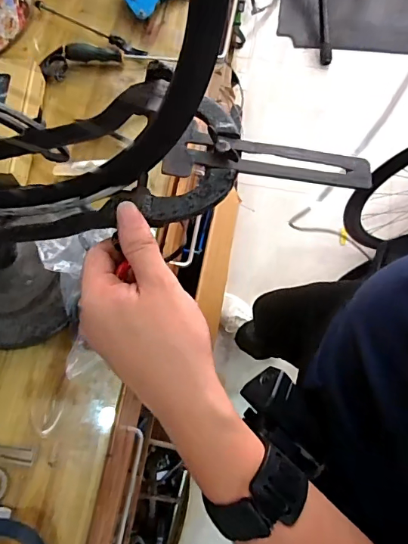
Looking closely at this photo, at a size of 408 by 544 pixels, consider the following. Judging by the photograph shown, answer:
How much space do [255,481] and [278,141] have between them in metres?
1.743

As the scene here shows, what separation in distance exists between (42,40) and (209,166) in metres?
0.707

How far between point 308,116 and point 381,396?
1.711m

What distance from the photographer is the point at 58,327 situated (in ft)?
2.003

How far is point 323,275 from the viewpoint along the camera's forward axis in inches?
56.45

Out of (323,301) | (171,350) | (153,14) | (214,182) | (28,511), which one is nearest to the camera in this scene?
(171,350)

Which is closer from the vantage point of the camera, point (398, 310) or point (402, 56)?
point (398, 310)

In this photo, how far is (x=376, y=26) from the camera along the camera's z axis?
1860 mm

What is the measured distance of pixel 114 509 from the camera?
67.1cm

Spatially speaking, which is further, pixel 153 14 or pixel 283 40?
pixel 283 40

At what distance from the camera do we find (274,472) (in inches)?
10.02

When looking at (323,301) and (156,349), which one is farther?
(323,301)

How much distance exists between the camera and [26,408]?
609 millimetres

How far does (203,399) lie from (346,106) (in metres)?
1.856

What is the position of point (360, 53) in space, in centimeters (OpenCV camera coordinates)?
(68.1, -95.4, 183.1)

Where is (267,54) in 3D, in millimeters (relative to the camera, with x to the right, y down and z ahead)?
(266, -914, 1765)

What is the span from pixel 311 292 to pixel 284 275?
0.667m

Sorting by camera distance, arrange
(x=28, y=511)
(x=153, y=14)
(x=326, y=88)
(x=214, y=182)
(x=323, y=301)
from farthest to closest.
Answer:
(x=326, y=88) → (x=153, y=14) → (x=323, y=301) → (x=28, y=511) → (x=214, y=182)

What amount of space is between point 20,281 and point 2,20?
1.622 ft

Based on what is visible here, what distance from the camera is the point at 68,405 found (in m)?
0.609

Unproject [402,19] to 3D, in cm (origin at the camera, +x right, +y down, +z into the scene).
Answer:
(87.3, -111.1, 184.0)

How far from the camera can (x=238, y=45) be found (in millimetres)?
1736

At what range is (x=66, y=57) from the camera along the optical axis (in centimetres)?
76.0
